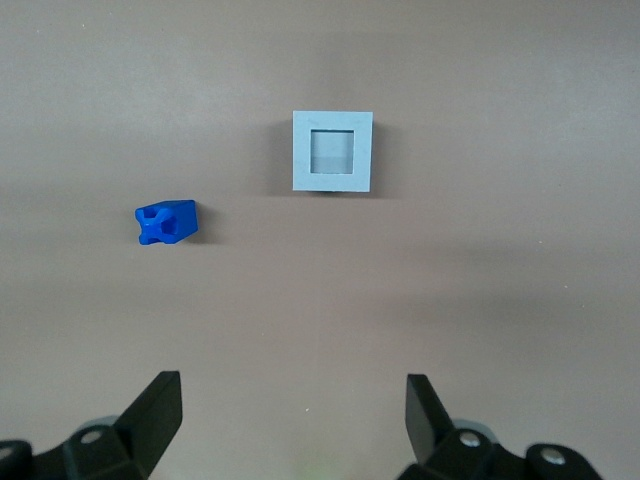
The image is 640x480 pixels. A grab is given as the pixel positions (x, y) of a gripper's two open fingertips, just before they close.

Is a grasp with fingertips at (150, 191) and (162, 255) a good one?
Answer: Yes

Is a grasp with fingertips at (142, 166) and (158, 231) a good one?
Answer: No

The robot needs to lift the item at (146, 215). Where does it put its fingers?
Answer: [[160, 189], [165, 256]]

